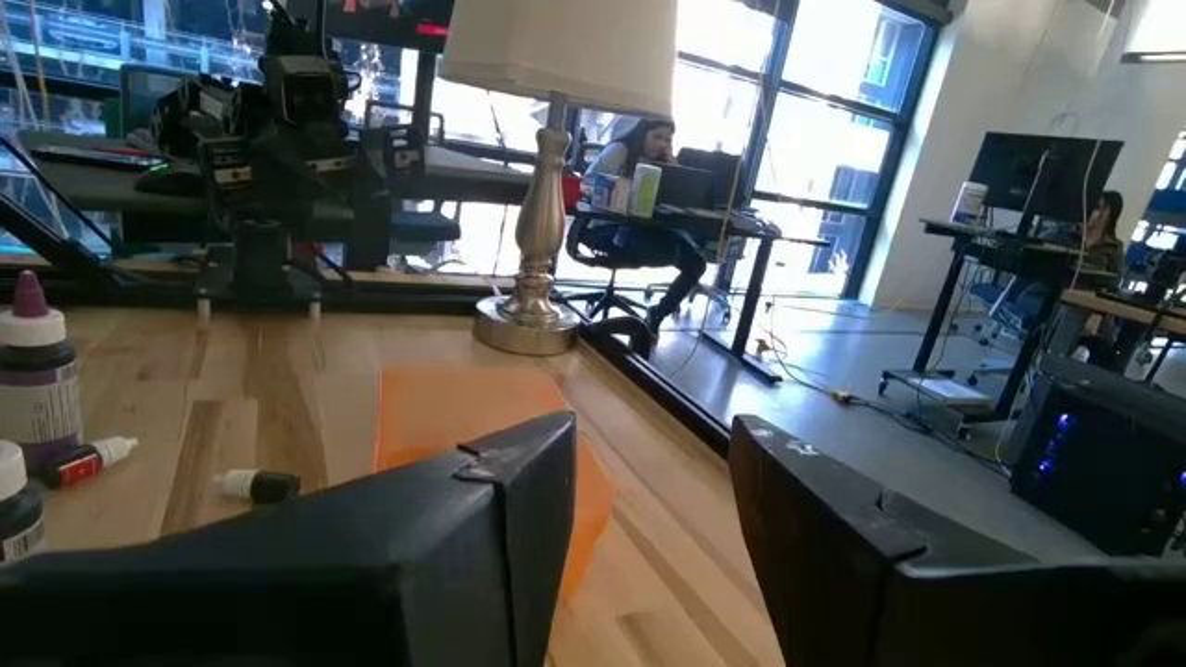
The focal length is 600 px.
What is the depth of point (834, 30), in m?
4.240
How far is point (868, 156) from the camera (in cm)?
470.3
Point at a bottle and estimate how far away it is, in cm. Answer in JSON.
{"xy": [39, 369], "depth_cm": 33.5}
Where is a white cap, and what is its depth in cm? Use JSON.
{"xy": [13, 478], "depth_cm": 22.8}
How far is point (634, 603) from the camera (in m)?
0.345
